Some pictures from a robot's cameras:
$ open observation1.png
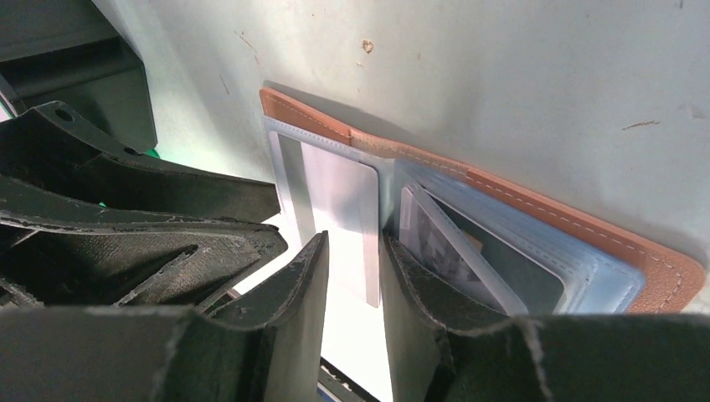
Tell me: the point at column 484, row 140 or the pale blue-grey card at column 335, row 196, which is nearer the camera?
point at column 484, row 140

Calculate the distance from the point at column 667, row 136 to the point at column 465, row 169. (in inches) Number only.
2

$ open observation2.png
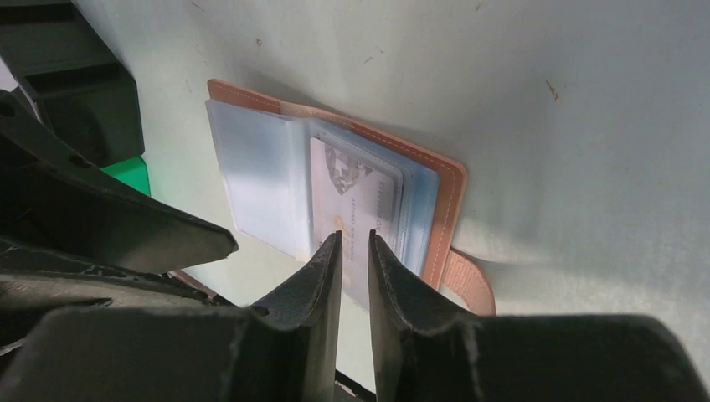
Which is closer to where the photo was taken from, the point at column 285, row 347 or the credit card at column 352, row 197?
point at column 285, row 347

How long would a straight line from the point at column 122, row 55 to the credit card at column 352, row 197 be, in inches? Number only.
12

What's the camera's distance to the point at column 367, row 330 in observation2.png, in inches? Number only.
9

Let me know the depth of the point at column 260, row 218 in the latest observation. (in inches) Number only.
9

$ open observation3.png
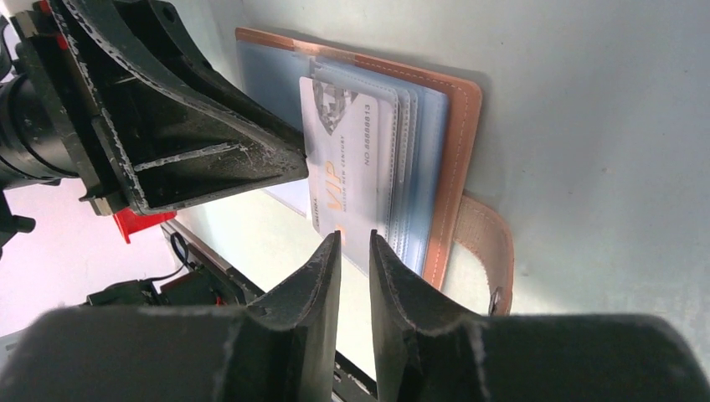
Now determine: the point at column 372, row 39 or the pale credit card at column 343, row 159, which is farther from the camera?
pale credit card at column 343, row 159

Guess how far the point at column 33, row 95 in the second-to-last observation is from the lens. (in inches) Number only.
11

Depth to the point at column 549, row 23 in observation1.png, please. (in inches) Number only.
3

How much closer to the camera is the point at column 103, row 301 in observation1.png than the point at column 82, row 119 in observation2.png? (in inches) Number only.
7

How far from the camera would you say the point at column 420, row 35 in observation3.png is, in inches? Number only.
5

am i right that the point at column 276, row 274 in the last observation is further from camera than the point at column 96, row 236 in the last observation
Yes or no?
no

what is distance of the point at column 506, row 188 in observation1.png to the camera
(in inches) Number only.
4

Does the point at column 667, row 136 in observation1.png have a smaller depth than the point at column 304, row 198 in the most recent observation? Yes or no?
yes

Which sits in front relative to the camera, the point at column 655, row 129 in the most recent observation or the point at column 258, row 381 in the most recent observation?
point at column 258, row 381 in the most recent observation

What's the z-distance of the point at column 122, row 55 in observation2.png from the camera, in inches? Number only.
13

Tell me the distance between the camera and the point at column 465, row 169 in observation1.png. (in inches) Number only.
4

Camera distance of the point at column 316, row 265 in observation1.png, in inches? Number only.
4

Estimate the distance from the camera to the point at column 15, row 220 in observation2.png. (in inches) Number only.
6

